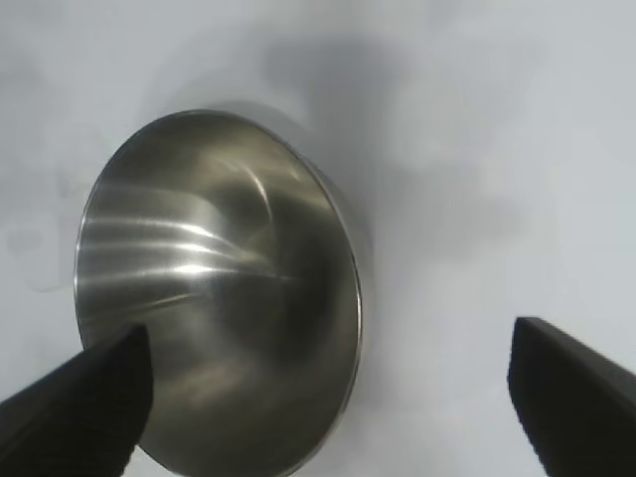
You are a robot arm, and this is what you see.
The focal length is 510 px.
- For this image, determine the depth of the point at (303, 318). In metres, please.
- About 0.310 m.
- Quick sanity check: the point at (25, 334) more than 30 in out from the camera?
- No.
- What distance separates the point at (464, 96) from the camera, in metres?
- About 0.279 m.
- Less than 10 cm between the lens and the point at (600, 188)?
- No.
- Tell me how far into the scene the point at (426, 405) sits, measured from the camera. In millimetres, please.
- About 280 mm.
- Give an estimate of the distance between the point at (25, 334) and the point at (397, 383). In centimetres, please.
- About 32.2 cm.
